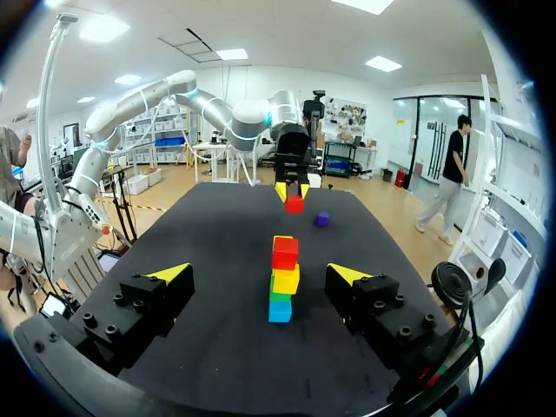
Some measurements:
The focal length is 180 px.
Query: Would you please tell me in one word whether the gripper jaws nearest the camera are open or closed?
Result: Open
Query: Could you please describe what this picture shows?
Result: A gripper's view of a dark tabletop with a stack of colourful blocks, with a robot arm holding another block across the table and a person walking in the bright room beyond.
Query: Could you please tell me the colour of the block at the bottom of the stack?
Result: It is blue.
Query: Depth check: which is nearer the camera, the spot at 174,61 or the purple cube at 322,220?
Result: the purple cube at 322,220
